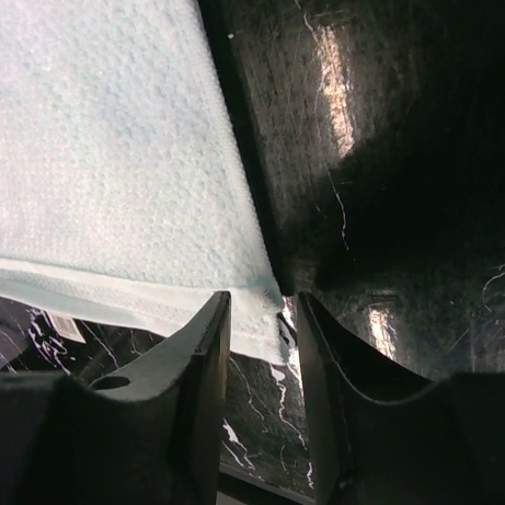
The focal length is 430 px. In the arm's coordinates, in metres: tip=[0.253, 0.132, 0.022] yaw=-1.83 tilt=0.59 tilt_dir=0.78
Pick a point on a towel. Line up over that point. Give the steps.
Towel: pixel (78, 157)
Where the gripper would land: (281, 281)
Gap right in the image ≈ -0.093 m
Gap up in the image ≈ 0.033 m
Image right, in the arm's axes = (cos(yaw), sin(yaw)) = (cos(-1.83), sin(-1.83)) = (-0.256, -0.967)
Image up, in the arm's axes = (-sin(yaw), cos(yaw)) = (0.967, -0.256)
Move = gap right · image right + gap up · image up = -0.093 · (-0.256, -0.967) + 0.033 · (0.967, -0.256) = (0.056, 0.081) m
Target = tip + move = (0.253, 0.132) + (0.056, 0.081) = (0.309, 0.213) m
Length of the move = √(0.056² + 0.081²) = 0.098 m
Lined up already (within 0.02 m)? 0.098 ≥ 0.02, so no
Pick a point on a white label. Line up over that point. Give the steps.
White label: pixel (65, 326)
Where the gripper would land: (281, 281)
Gap right in the image ≈ -0.165 m
Gap up in the image ≈ -0.103 m
Image right, in the arm's axes = (cos(yaw), sin(yaw)) = (cos(-1.83), sin(-1.83)) = (-0.256, -0.967)
Image up, in the arm's axes = (-sin(yaw), cos(yaw)) = (0.967, -0.256)
Move = gap right · image right + gap up · image up = -0.165 · (-0.256, -0.967) + (-0.103) · (0.967, -0.256) = (-0.057, 0.186) m
Target = tip + move = (0.253, 0.132) + (-0.057, 0.186) = (0.196, 0.318) m
Length of the move = √((-0.057)² + 0.186²) = 0.195 m
Lined up already (within 0.02 m)? 0.195 ≥ 0.02, so no
